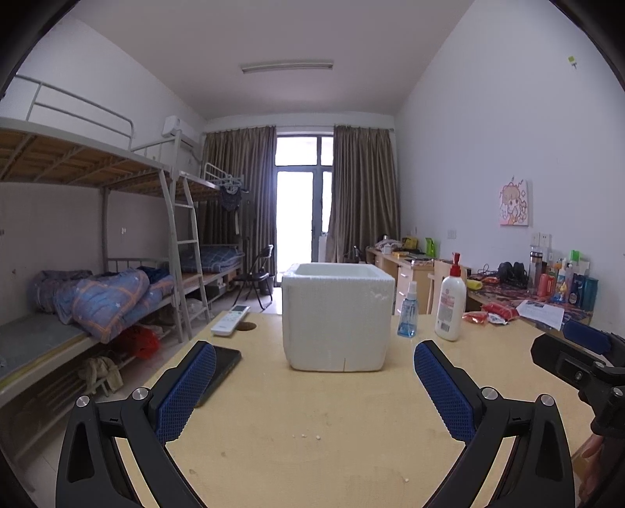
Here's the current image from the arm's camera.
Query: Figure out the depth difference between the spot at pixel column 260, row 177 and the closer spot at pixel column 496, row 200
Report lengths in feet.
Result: ~7.3 feet
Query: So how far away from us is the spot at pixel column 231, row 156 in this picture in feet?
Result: ~11.3 feet
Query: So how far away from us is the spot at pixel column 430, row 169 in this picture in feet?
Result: ~7.6 feet
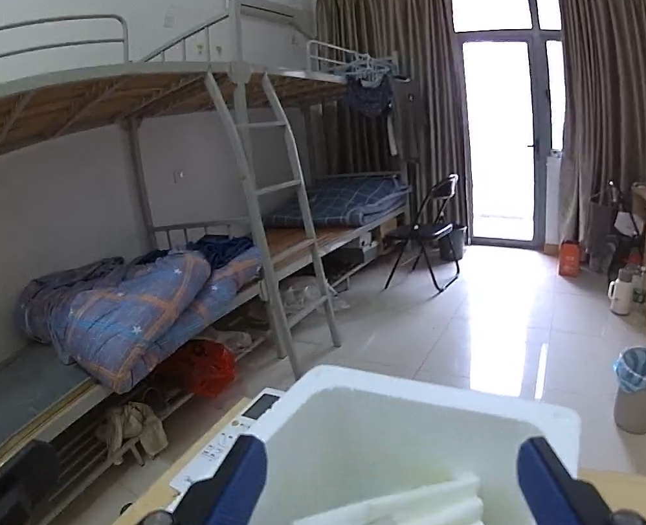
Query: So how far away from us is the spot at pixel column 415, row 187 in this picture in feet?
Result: ~11.1 feet
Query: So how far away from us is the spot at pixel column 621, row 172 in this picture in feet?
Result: ~7.8 feet
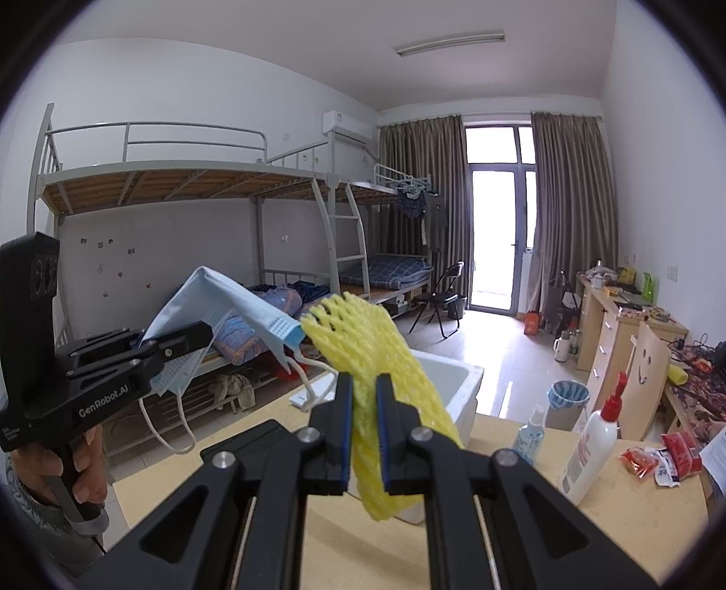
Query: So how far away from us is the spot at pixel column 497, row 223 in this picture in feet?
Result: ~10.4 feet
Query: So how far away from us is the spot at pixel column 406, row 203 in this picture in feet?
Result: ~8.9 feet
